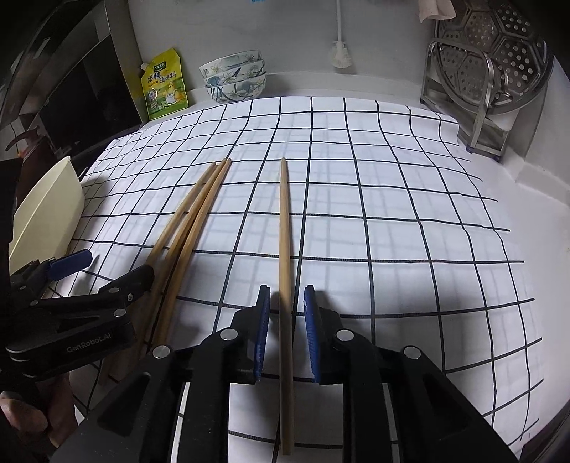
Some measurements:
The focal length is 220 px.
Operator: Tell me the distance from the camera to the single chopstick at column 284, row 228. Tell me briefly.
Robot: I'd estimate 15.9 centimeters.
Operator: Please tell me the depth of the surface at column 373, row 115 as seen from the camera. Tell me briefly.
Robot: 24.7 centimeters or so.
Operator: Which has the lower depth value, the surface at column 453, row 292 or the surface at column 119, row 183? Use a full sentence.
Robot: It looks like the surface at column 453, row 292 is nearer.
Operator: Which is the closer of the two, the surface at column 305, row 125 or the surface at column 392, row 306? Tell me briefly.
Robot: The surface at column 392, row 306 is closer.
Operator: Do you think the surface at column 150, row 152 or the surface at column 465, row 280 is closer to the camera? Tell me briefly.
Robot: The surface at column 465, row 280 is closest.
